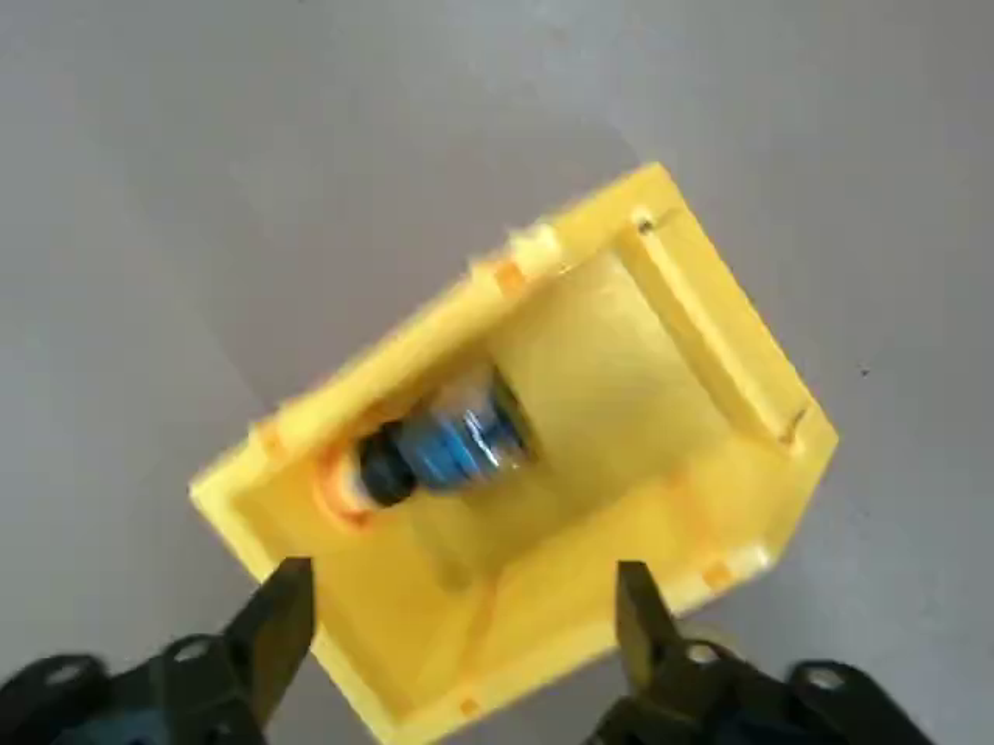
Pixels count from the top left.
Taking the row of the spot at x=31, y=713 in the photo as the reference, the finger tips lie above it.
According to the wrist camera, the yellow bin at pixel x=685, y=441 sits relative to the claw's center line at 0.7 inches up.
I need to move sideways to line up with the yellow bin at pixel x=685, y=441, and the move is 3.0 inches to the right.
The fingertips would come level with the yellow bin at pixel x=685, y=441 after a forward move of 2.9 inches.
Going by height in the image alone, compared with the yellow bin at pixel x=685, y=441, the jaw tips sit lower.
